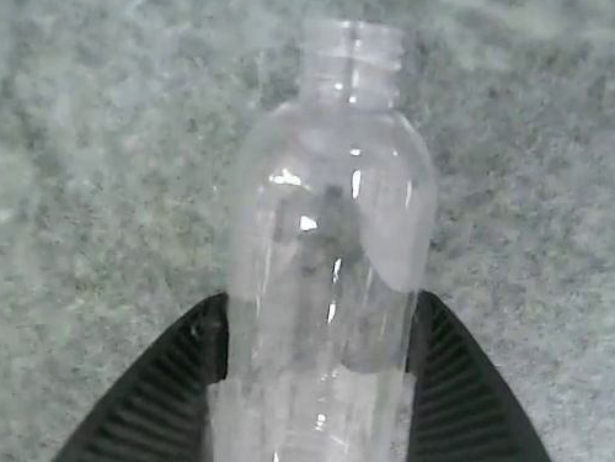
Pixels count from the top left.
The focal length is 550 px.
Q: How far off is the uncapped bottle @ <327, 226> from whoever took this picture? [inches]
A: Around 5.0 inches.
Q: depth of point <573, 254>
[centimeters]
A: Around 14.1 centimeters.
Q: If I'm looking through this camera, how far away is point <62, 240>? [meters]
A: Around 0.139 meters.
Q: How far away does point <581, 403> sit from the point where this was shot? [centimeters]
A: Around 15.8 centimeters.
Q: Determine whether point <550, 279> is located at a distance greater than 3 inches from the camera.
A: Yep.
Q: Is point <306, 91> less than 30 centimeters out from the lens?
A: Yep.
